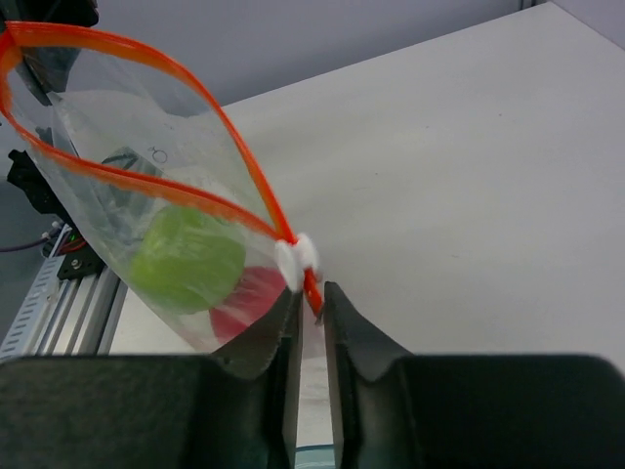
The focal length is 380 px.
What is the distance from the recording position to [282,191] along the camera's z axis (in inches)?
20.46

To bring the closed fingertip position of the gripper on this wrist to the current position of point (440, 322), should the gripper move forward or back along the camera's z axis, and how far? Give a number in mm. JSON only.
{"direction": "forward", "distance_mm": 192}

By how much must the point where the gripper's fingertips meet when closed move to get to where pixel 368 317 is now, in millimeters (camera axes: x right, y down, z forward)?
(52, 55, 216)

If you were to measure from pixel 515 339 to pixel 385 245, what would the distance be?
0.154 m

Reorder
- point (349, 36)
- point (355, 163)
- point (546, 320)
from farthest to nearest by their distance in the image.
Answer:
1. point (349, 36)
2. point (355, 163)
3. point (546, 320)

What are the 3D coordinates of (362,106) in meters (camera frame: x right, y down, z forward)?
(0.073, -0.206, 0.598)

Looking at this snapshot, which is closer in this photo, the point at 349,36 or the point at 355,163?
the point at 355,163

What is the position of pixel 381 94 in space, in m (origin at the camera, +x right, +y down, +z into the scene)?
(0.103, -0.229, 0.605)

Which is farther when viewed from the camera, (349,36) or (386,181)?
(349,36)

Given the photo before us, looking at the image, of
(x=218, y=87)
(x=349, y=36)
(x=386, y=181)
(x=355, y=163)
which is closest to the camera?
(x=386, y=181)

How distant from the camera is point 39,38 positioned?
0.198m

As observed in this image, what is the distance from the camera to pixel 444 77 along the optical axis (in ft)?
1.917

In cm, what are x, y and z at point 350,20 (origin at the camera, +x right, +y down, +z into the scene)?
(6.1, -39.3, 68.2)

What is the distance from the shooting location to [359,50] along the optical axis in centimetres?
72.2

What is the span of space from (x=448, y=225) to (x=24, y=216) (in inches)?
28.44

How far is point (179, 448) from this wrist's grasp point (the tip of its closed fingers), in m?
0.114

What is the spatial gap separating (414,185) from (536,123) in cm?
17.2

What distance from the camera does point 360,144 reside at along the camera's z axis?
53.9 centimetres

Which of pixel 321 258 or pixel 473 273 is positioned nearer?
pixel 473 273

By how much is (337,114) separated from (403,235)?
0.277 meters

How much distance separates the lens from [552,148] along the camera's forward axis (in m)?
0.435

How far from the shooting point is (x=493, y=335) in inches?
12.64

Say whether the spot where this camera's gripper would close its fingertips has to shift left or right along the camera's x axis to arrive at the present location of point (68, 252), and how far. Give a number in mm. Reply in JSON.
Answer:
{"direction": "left", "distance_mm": 362}

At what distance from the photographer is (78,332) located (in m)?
0.462

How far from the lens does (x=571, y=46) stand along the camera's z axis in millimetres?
544

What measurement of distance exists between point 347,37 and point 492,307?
0.576 meters

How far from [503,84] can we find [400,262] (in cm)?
33.0
